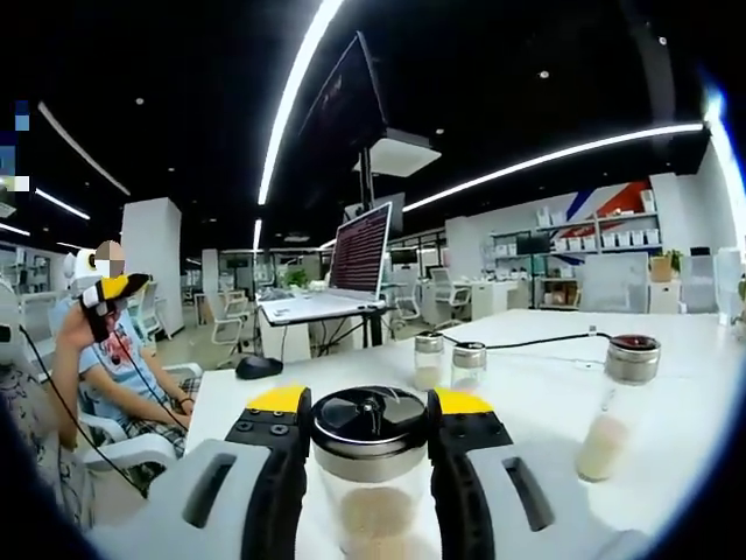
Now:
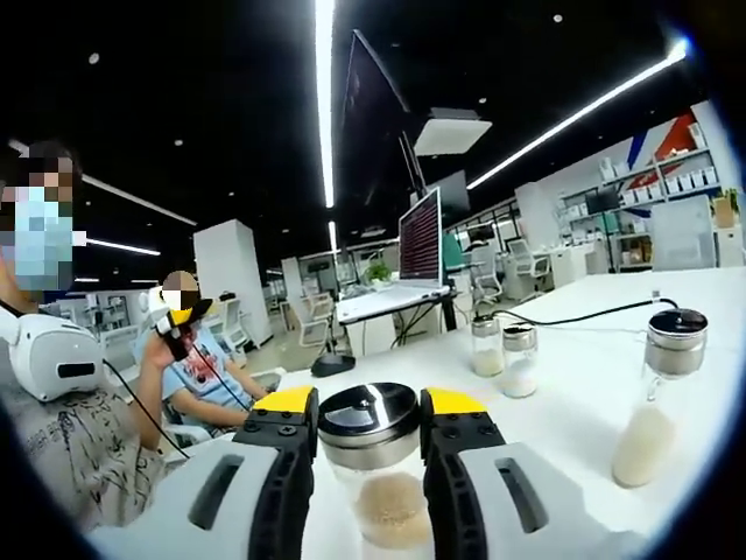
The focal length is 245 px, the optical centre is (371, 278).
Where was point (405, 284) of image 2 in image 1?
[335, 293]
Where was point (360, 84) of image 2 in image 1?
[341, 86]
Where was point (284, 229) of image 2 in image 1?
[213, 218]
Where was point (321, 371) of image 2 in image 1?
[246, 373]
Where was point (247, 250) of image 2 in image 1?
[173, 233]
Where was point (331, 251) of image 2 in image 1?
[252, 250]
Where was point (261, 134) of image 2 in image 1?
[218, 114]
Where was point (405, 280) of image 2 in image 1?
[335, 289]
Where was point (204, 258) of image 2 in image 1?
[131, 232]
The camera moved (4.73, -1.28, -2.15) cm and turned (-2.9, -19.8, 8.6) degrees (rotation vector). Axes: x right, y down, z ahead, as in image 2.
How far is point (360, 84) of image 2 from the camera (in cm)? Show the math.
Match in image 1: (341, 86)
Lens distortion: too large to triangulate
Estimated depth ≈ 54.0 cm
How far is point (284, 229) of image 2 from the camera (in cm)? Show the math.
Match in image 1: (213, 218)
Lens distortion: too large to triangulate
Estimated depth ≈ 540.2 cm
